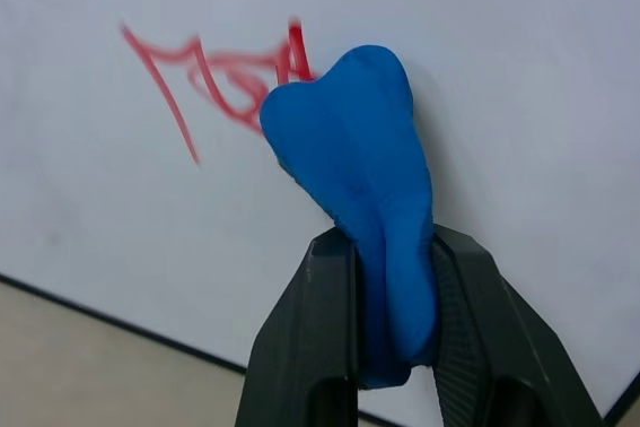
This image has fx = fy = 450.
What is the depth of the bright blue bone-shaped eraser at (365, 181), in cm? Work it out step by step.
Physical span ≈ 6.2 cm
Endpoints: (324, 76), (433, 354)
Apparent span = sqrt((433 - 324)^2 + (354 - 76)^2) = 299 px
Distance = focal length * physical span / apparent span = 450 * 6.2 / 299 = 9.3 cm
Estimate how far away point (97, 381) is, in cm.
16.0
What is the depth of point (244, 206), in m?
0.131
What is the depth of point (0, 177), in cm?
14.8
